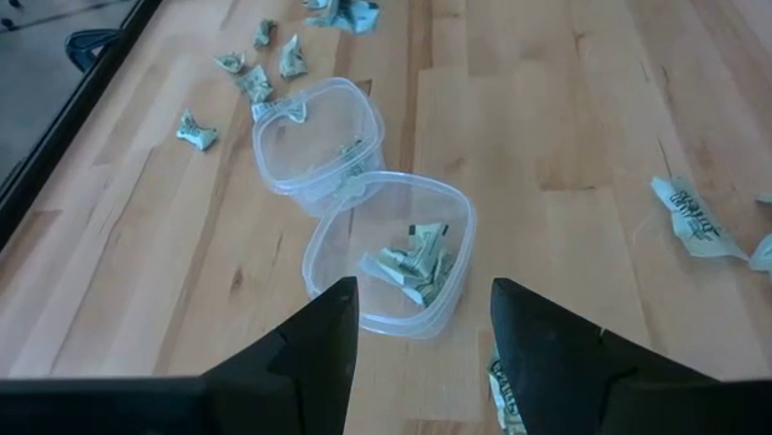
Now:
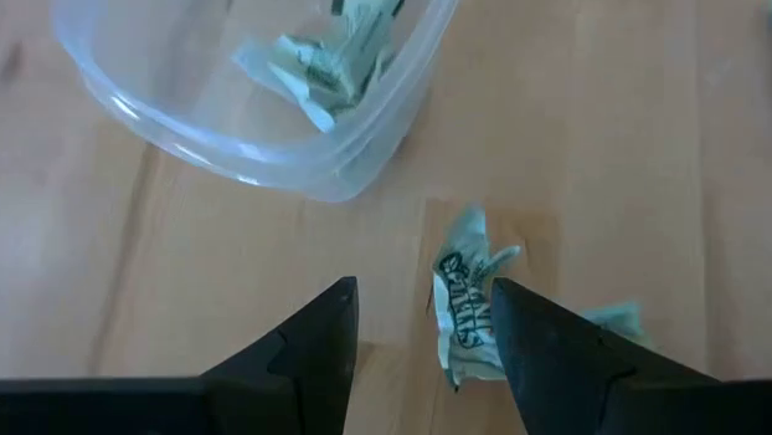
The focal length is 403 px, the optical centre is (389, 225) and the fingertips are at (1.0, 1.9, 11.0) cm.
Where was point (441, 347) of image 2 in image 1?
[499, 416]
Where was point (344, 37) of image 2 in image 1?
[419, 249]
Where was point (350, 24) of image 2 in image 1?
[421, 241]
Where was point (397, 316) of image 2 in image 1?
[473, 403]
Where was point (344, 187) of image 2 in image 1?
[432, 331]
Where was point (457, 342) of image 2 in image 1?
[508, 412]
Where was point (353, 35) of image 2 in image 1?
[424, 247]
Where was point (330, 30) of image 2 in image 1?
[410, 244]
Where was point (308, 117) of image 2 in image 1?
[406, 294]
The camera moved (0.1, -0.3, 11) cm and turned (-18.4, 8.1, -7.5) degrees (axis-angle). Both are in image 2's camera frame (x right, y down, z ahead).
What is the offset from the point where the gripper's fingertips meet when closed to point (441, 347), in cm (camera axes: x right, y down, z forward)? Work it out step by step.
Match in image 1: (499, 416)
Lens distortion: too large to triangulate
Depth by eye ≈ 11.7 cm
Right of the camera = (x - centre x) * depth / focal length = (441 - 389) * 11.7 / 403 = 1.5 cm
Down from the camera = (y - centre y) * depth / focal length = (347 - 225) * 11.7 / 403 = 3.5 cm
Offset = (right, down, depth) - fingertips = (1.5, 3.5, 11.7) - (1.0, 1.9, 11.0) = (0.5, 1.6, 0.7) cm
Between the fingers? maybe
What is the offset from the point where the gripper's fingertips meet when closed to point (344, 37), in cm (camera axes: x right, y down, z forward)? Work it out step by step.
Match in image 1: (419, 249)
Lens distortion: small
Without the rotation = (419, 249) rotated by (18.4, -8.1, 7.5) degrees = (367, 117)
Shift in y = 117 - 37 = 80 px
Pixels from centre = 117 - 225 = -108 px
Depth = (focal length * move down - pixels from centre * move ahead) / shift = (403 * (-0.3) - (-108) * 11) / 80 = (-120.9 - (-1188)) / 80 = 1067.1 / 80 = 13.3 cm
Right of the camera = (x - centre x) * depth / focal length = (344 - 389) * 13.3 / 403 = -1.5 cm
Down from the camera = (y - centre y) * depth / focal length = (37 - 225) * 13.3 / 403 = -6.2 cm
Offset = (right, down, depth) - fingertips = (-1.5, -6.2, 13.3) - (1.0, 1.9, 11.0) = (-2.5, -8.1, 2.3) cm
Between the fingers? no
